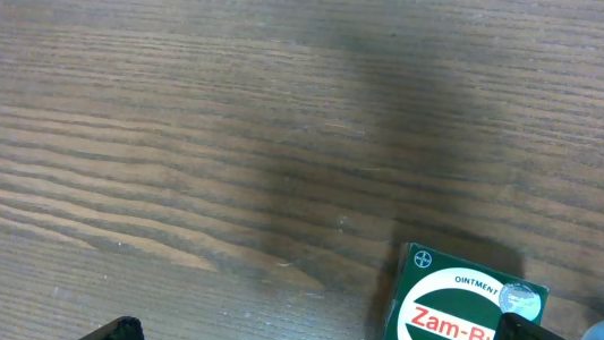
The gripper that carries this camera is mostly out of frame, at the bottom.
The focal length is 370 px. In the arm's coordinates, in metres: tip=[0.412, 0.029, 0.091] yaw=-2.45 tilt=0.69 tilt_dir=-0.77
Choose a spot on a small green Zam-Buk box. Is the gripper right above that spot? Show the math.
Small green Zam-Buk box: at (454, 295)
Where the gripper would land: (323, 313)
Gap right in the picture ≈ 0.061 m
Gap up in the picture ≈ 0.011 m
Picture right, in the arm's axes = (cos(yaw), sin(yaw)) = (cos(-2.45), sin(-2.45)) = (-0.770, -0.638)
Picture up, in the arm's axes = (-sin(yaw), cos(yaw)) = (0.638, -0.770)
Move = gap right × picture right + gap up × picture up = 0.061 × (-0.770, -0.638) + 0.011 × (0.638, -0.770) = (-0.040, -0.047) m
Target = tip + move = (0.412, 0.029) + (-0.040, -0.047) = (0.372, -0.018) m
Distance to move = √((-0.040)² + (-0.047)²) = 0.062 m
Lined up (within 0.02 m)? 0.062 ≥ 0.02, so no
